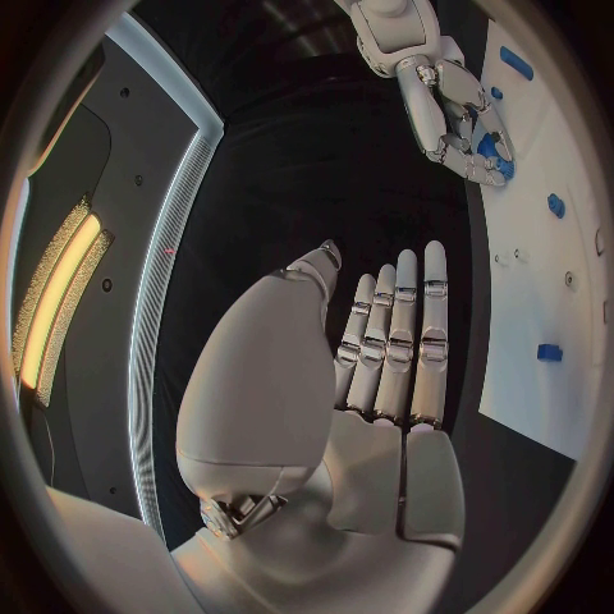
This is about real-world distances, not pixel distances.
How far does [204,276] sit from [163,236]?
0.546 metres

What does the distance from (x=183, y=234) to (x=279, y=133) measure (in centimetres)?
89.1

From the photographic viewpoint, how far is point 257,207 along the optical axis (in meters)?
0.826

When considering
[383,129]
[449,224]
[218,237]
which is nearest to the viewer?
[449,224]

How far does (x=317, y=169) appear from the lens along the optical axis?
739 mm

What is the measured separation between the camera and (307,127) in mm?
817

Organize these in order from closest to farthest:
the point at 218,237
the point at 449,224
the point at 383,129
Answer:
the point at 449,224
the point at 383,129
the point at 218,237

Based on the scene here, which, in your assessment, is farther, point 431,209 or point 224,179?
point 224,179

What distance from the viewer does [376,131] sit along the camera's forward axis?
0.666m

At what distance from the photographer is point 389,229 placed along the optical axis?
58.6 centimetres

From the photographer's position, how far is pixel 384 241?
588mm

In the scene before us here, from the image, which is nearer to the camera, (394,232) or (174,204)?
(394,232)

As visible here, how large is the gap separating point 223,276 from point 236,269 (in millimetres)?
88

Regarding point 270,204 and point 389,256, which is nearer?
point 389,256

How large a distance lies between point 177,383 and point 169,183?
117.2cm

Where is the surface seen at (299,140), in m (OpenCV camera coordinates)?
(-0.054, -0.758, 0.815)

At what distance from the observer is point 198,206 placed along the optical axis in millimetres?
1058

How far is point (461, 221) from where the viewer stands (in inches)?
18.89

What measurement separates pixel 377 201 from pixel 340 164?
247 mm

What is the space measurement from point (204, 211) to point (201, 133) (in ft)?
2.524

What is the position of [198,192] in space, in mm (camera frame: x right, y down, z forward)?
(-874, -732, 1109)

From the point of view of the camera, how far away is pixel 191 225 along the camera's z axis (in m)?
1.048

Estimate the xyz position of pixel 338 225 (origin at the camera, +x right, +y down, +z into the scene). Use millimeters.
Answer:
(114, -261, 661)
